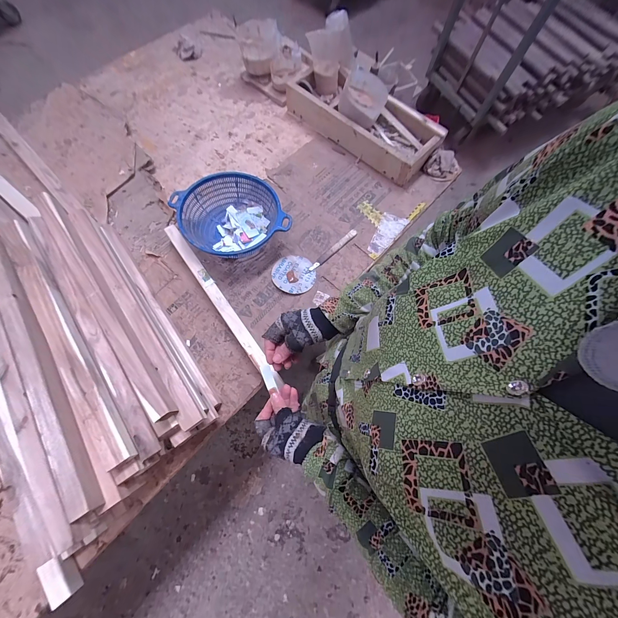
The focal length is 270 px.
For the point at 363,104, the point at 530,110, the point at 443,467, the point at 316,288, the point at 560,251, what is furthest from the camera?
the point at 530,110

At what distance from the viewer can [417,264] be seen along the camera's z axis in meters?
0.410

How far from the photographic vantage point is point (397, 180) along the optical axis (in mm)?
818

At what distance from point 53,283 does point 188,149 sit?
604 mm

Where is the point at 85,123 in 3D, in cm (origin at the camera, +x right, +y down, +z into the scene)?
(-75.1, -62.3, 89.0)

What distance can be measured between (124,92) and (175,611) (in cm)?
205.2

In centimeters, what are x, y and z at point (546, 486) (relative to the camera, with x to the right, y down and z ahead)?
(14.2, 10.6, 15.8)

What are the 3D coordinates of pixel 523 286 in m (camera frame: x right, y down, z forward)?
(0.157, -0.017, 0.194)

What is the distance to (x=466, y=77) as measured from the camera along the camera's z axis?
1.736 m

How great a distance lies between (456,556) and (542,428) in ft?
0.345

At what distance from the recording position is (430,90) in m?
1.894

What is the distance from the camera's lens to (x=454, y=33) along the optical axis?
1.703 meters

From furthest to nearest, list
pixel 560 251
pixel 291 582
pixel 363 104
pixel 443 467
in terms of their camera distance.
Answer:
pixel 291 582
pixel 363 104
pixel 443 467
pixel 560 251

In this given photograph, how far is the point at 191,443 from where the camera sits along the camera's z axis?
0.583m

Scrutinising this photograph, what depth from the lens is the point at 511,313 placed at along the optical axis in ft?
0.644

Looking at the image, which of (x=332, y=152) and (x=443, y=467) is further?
(x=332, y=152)

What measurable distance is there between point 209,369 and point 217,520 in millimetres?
1001

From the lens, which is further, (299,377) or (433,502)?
(299,377)

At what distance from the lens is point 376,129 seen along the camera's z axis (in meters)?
0.866

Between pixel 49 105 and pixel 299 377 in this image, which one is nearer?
pixel 49 105

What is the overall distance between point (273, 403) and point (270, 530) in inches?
44.27

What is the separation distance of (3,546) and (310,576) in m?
1.123

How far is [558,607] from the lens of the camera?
14.4 cm
